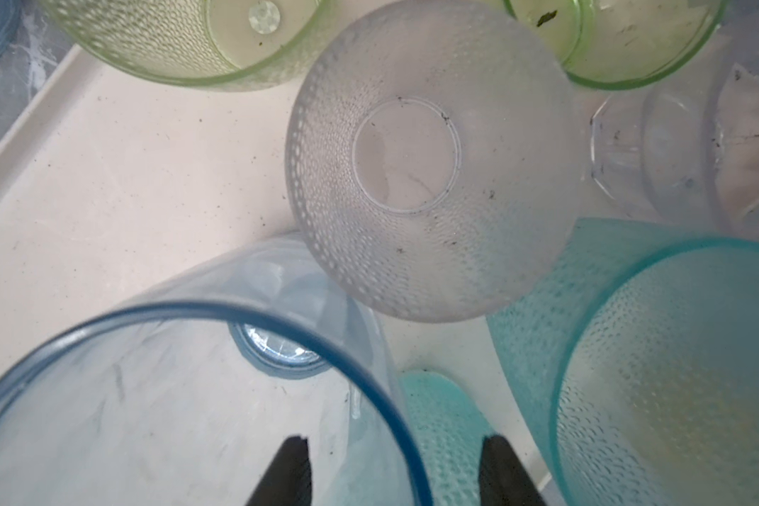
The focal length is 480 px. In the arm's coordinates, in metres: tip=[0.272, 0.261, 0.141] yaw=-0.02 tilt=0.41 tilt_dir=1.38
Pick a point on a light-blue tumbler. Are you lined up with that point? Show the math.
Light-blue tumbler: at (70, 478)
Where the gripper would land: (398, 460)
Gap right in the image ≈ -0.072 m
Gap up in the image ≈ -0.010 m
Image right, in the arm's axes = (cos(yaw), sin(yaw)) = (cos(-0.02), sin(-0.02)) = (1.000, -0.020)
Image up, in the arm's axes = (-sin(yaw), cos(yaw)) = (0.020, 1.000)
Move = gap right · image right + gap up · image up = -0.072 · (1.000, -0.020) + (-0.010) · (0.020, 1.000) = (-0.072, -0.009) m
Goal = tip + move = (0.272, 0.261) + (-0.072, -0.009) = (0.200, 0.252) m
Length of the move = √((-0.072)² + (-0.009)²) = 0.073 m
Lined up (within 0.02 m)? 0.073 ≥ 0.02, so no
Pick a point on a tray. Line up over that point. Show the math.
Tray: at (70, 190)
Where the gripper would land: (398, 460)
Gap right in the image ≈ -0.132 m
Gap up in the image ≈ 0.042 m
Image right, in the arm's axes = (cos(yaw), sin(yaw)) = (cos(-0.02), sin(-0.02)) = (1.000, -0.020)
Image up, in the arm's axes = (-sin(yaw), cos(yaw)) = (0.020, 1.000)
Move = gap right · image right + gap up · image up = -0.132 · (1.000, -0.020) + 0.042 · (0.020, 1.000) = (-0.131, 0.045) m
Goal = tip + move = (0.272, 0.261) + (-0.131, 0.045) = (0.141, 0.306) m
Length of the move = √((-0.131)² + 0.045²) = 0.139 m
Already lined up (within 0.02 m)? 0.139 ≥ 0.02, so no
